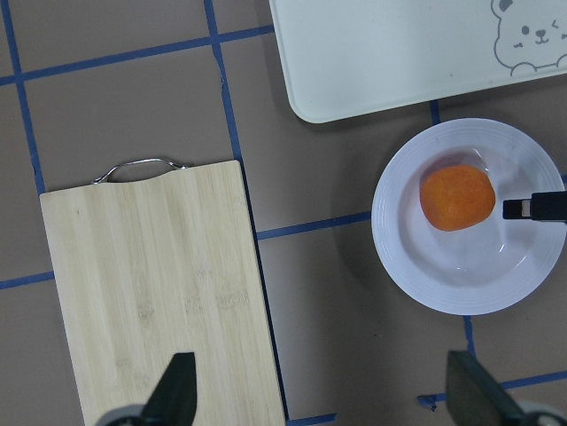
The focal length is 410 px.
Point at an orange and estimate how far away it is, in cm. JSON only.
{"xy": [457, 199], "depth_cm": 42.5}
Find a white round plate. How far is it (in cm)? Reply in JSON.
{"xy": [477, 270], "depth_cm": 48.7}
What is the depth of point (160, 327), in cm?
49.4
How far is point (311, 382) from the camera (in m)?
0.508
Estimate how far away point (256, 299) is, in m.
0.493
